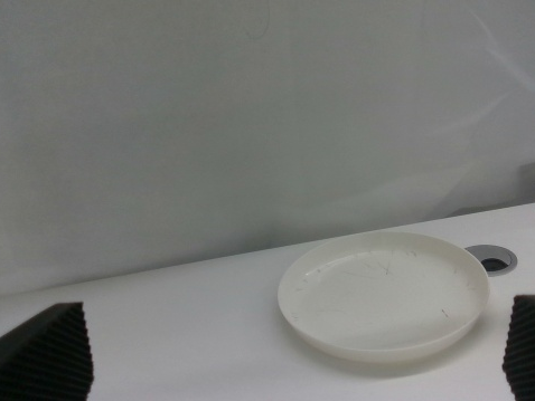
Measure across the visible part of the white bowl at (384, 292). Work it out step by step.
Physical size ≈ 17.6 cm
Edge pixels: (278, 297), (487, 297)
Size in the image = 487 - 278 = 209 px
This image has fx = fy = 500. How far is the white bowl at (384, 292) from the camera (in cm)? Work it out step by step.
Distance from the camera = focal length × physical size / size in the image = 500 × 17.6 / 209 = 42.1 cm
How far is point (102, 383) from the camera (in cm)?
41.9
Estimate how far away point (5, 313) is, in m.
0.56
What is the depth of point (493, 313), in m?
0.41
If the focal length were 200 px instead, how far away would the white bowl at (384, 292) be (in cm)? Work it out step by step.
Distance from the camera = focal length × physical size / size in the image = 200 × 17.6 / 209 = 16.8 cm
